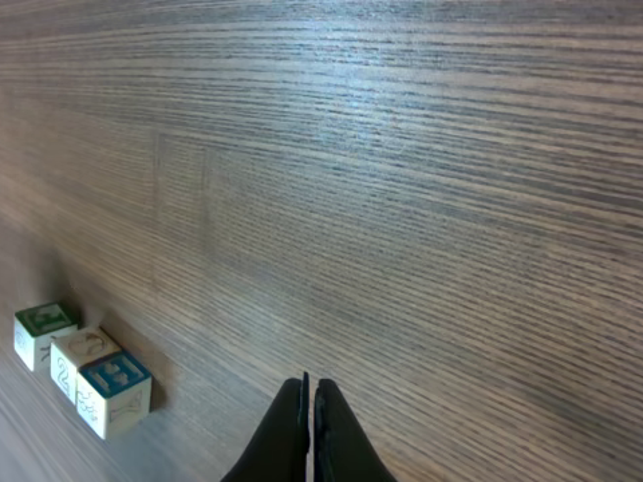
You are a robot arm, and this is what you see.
Q1. nearer the camera? the point at x=130, y=192 or the point at x=204, y=76
Return JSON.
A1. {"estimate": "point at x=204, y=76"}

Q2. For this image, determine the depth of the point at x=130, y=362. Answer in centimeters. Round it. Return JSON.
A2. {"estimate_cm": 25}

Q3. How far into the scene is the point at x=54, y=271, counting from the camera (centimeters)? Round it. Return JSON.
A3. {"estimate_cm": 30}

Q4. How far is the point at x=130, y=192 away from the point at x=504, y=43 (centimeters)? Round it. Return JSON.
A4. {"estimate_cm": 19}

Q5. What depth would a depth sensor at the camera report for the point at x=415, y=158 (centimeters)? Round it. Return JSON.
A5. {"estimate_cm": 13}

Q6. What depth would a depth sensor at the camera report for the point at x=504, y=43 (centimeters)? Round it. Return JSON.
A6. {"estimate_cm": 11}

Q7. How much distance separates the camera from the point at x=330, y=185 (centimeters)? Round it. Return JSON.
A7. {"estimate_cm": 15}

